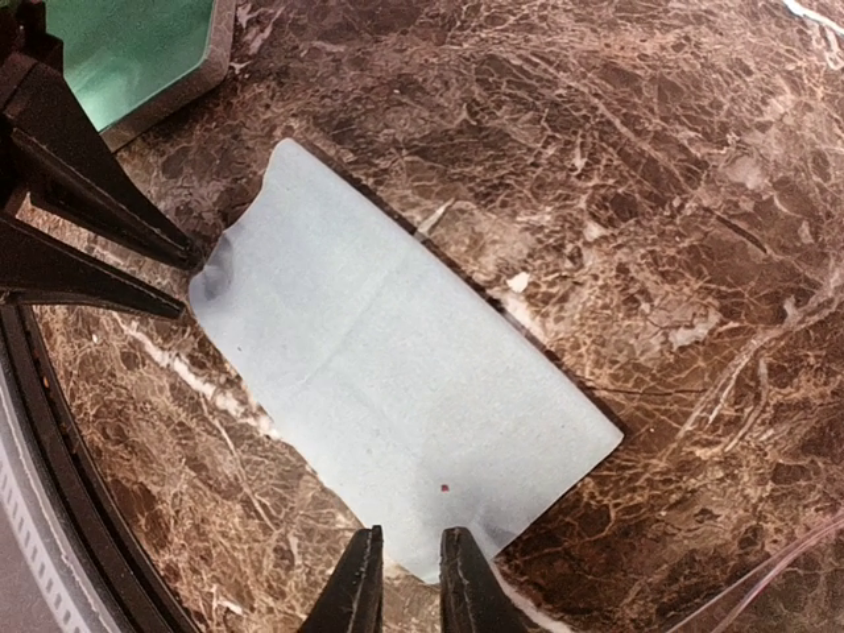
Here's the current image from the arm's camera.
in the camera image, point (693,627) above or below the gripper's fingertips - below
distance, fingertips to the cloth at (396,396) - 43 mm
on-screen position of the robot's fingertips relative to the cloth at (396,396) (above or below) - below
